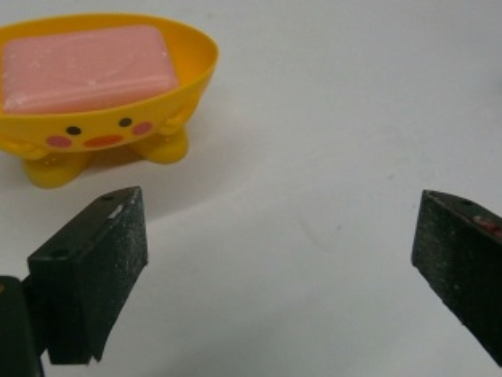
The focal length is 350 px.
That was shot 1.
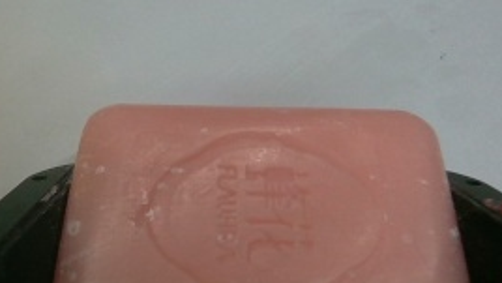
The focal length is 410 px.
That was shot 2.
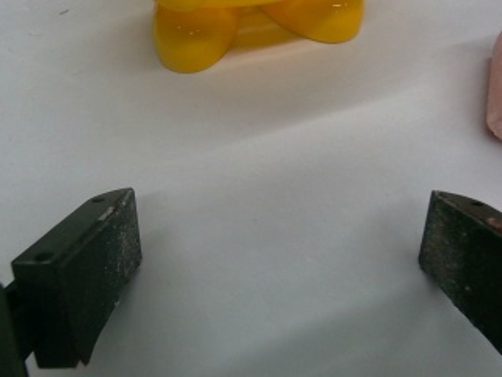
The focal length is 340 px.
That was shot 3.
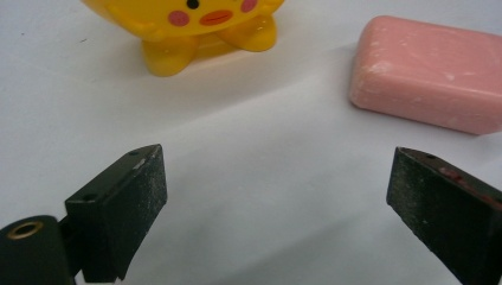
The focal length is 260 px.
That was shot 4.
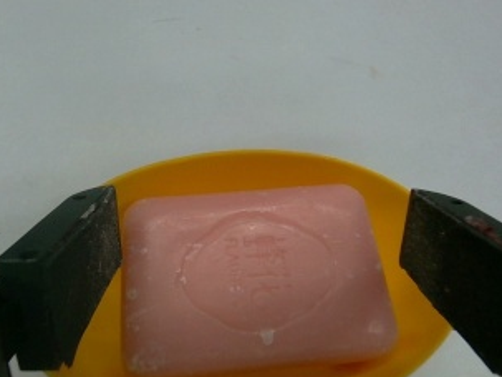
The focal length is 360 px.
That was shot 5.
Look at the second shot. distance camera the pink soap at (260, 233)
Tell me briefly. Somewhere near 7.0 centimeters.
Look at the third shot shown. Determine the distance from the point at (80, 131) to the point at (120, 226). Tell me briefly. Around 6.0 centimeters, point to point.
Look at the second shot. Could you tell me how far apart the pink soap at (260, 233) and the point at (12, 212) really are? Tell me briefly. ~4.4 centimeters
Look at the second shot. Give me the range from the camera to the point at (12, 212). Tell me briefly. Maybe 6.6 centimeters.
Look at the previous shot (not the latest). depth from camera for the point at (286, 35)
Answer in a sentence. That's 17.5 centimeters.
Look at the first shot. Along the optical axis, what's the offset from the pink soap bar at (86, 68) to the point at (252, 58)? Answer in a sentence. That's about 11.2 centimeters.
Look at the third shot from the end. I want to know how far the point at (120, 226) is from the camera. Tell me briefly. Roughly 8.0 centimeters from the viewpoint.
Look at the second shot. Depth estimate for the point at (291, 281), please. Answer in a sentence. Its depth is about 6.7 centimeters.
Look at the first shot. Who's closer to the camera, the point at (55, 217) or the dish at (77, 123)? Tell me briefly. the dish at (77, 123)
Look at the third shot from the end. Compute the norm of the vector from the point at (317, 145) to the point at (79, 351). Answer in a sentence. I'd say 9.1 centimeters.
